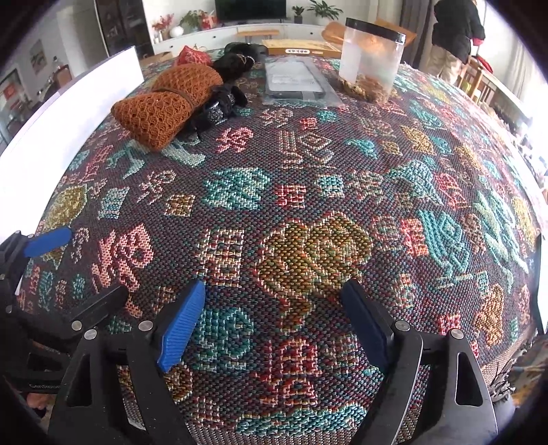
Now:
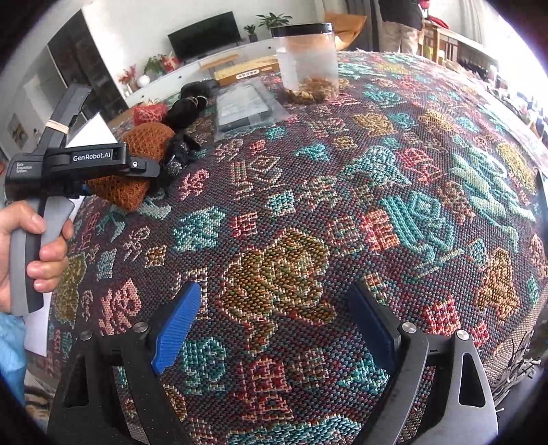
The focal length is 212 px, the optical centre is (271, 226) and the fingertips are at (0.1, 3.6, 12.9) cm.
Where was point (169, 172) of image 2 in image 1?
[209, 117]
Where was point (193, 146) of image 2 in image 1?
[239, 101]
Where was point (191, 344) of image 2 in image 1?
[213, 313]
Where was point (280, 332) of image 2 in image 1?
[316, 314]
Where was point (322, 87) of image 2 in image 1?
[375, 89]
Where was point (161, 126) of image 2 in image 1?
[210, 71]
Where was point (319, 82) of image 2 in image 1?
[373, 83]
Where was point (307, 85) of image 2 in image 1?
[360, 82]
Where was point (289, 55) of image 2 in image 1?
[356, 49]
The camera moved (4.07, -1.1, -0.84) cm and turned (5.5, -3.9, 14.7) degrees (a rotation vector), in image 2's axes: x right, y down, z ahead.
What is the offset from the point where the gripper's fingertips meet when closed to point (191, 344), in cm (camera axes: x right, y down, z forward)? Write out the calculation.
Same point in image 1: (213, 313)
Lens distortion: too large to triangulate
Estimated depth ≈ 11.5 cm
Right of the camera ≈ -5.1 cm
Down from the camera ≈ 7.7 cm
From the fingertips = (right, down, depth) - fingertips = (-5.1, 7.7, 11.5) - (0.1, 3.6, 12.9) = (-5.2, 4.1, -1.4) cm
Between the fingers? no
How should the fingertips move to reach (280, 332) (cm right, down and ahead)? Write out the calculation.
Same point in image 1: (316, 314)
Lens distortion: small
With the camera's turn undone = (316, 314) rotated by (-5.5, 3.9, -14.7) degrees = (359, 323)
Parallax in x = 359 - 280 = 79 px
Pixels from centre = 359 - 271 = 88 px
Depth = (focal length · move right - pixels from centre · move ahead) / parallax = (212 · 4.07 - 88 · (-0.84)) / 79 = (862.84 - (-73.92)) / 79 = 936.76 / 79 = 11.9 cm
Right of the camera ≈ 0.6 cm
Down from the camera ≈ 6.5 cm
From the fingertips = (right, down, depth) - fingertips = (0.6, 6.5, 11.9) - (0.1, 3.6, 12.9) = (0.5, 2.9, -1.0) cm
Between the fingers? no
